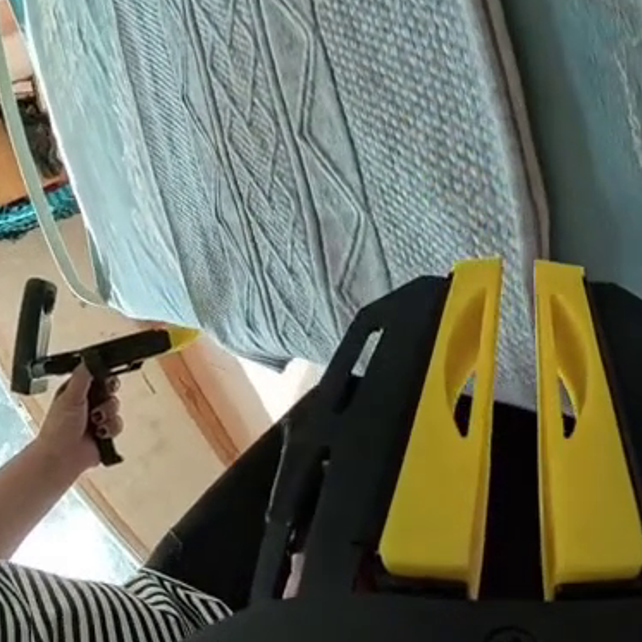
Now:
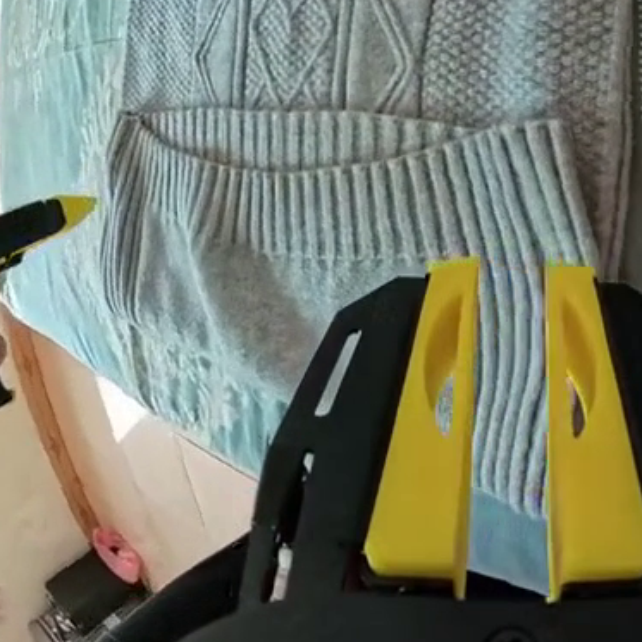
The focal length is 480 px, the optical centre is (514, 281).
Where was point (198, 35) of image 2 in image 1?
out of view
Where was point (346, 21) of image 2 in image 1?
out of view
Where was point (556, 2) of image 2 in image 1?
out of view
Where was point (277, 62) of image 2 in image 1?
out of view
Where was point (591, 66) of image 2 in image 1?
out of view
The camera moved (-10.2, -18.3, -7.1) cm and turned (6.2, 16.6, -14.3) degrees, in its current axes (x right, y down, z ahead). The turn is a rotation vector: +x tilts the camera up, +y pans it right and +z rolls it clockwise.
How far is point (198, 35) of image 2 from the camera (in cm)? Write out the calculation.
Same point in image 1: out of view, so can't triangulate
Depth by eye ≈ 37.1 cm
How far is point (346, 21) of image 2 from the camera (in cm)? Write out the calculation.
Same point in image 1: out of view, so can't triangulate
Depth by eye ≈ 31.8 cm
